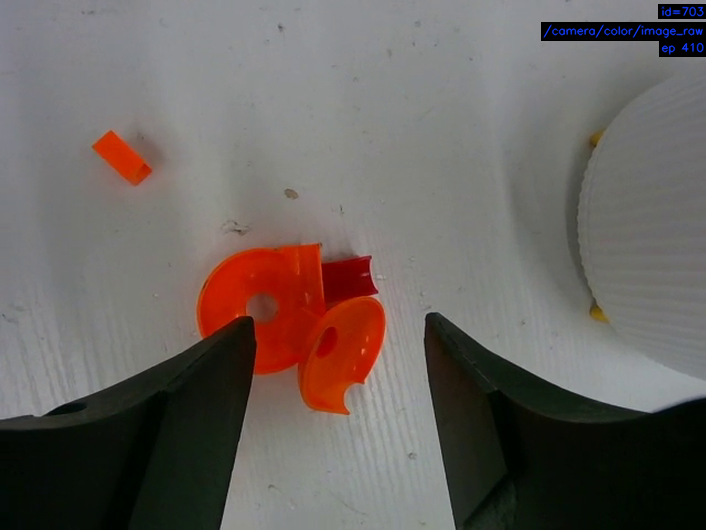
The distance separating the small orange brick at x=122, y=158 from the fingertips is 9.8 cm.
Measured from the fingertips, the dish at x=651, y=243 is 11.7 cm away.
